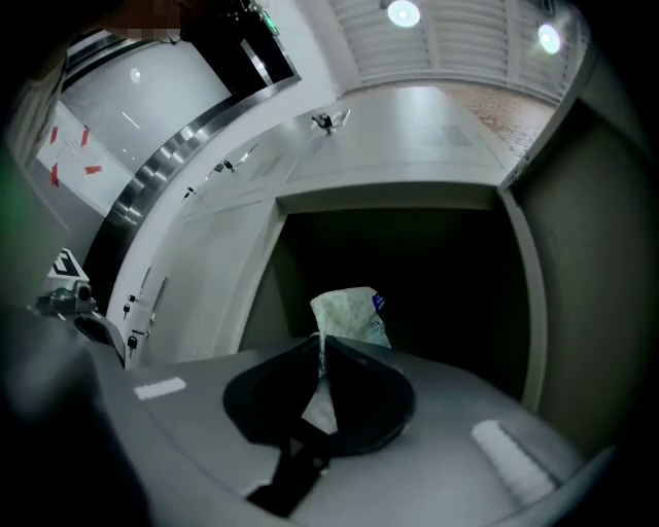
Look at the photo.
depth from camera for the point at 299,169 Roughly 20.6 centimetres.
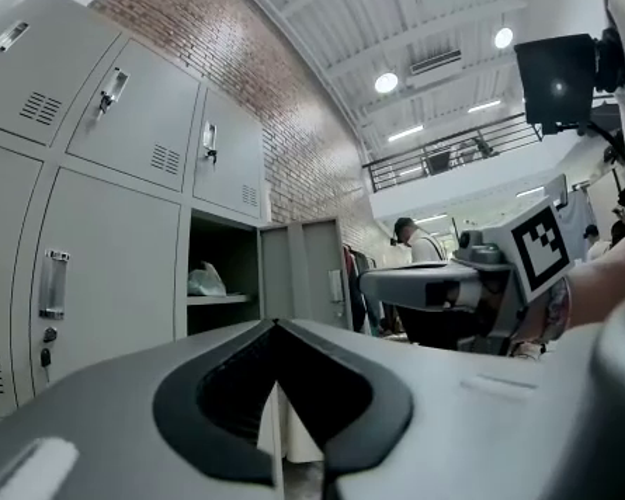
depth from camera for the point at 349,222 Roughly 324.9 centimetres.
